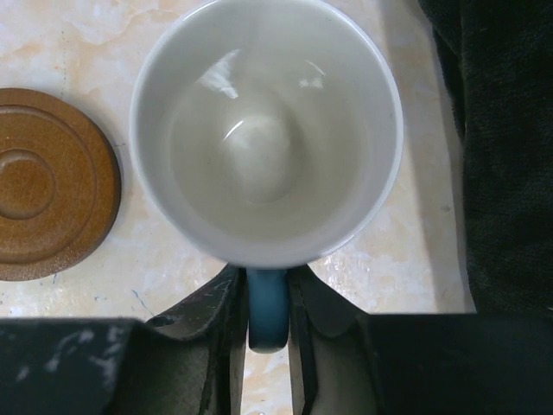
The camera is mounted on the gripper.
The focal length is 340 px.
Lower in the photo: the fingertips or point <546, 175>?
The fingertips
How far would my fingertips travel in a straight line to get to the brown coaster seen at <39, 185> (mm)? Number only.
145
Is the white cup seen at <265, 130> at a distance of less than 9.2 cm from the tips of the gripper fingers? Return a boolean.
True
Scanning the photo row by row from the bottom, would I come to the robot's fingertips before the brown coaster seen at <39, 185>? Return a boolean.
True
